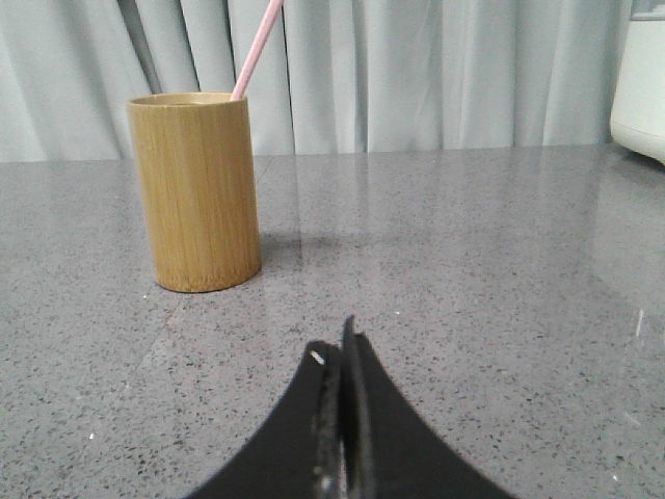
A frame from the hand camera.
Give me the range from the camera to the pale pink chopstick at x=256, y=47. 34.2 cm
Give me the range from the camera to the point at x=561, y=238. 43.3 cm
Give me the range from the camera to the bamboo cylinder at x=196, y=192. 34.0 cm
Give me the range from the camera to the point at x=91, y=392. 26.9 cm
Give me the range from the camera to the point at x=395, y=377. 26.9 cm
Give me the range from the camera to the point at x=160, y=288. 37.7 cm
